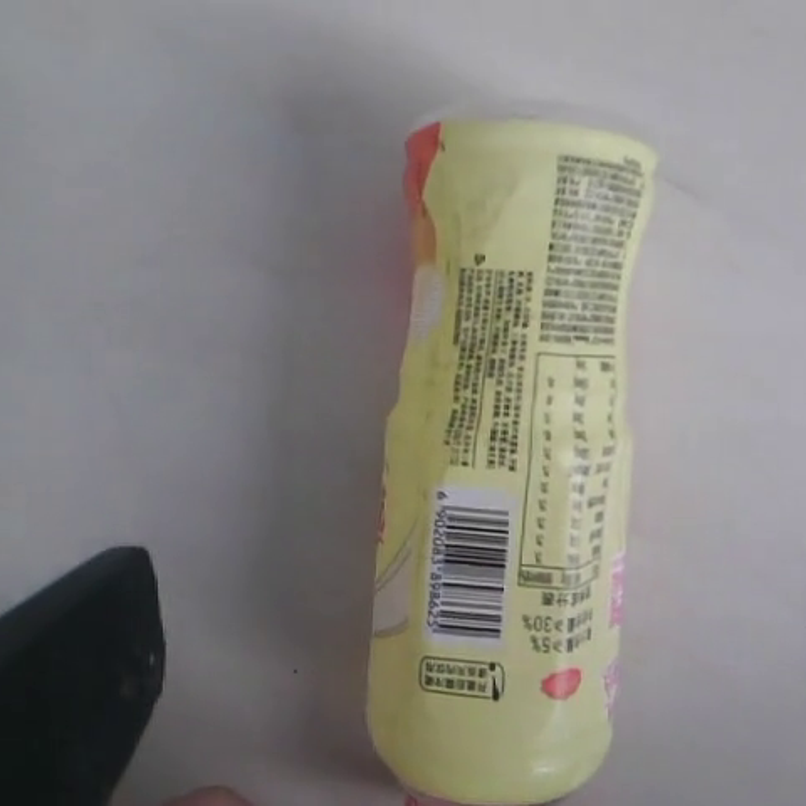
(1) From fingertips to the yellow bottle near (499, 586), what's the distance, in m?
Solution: 0.069
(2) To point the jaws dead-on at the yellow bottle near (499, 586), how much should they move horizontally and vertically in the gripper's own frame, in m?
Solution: right 0.004; down 0.038
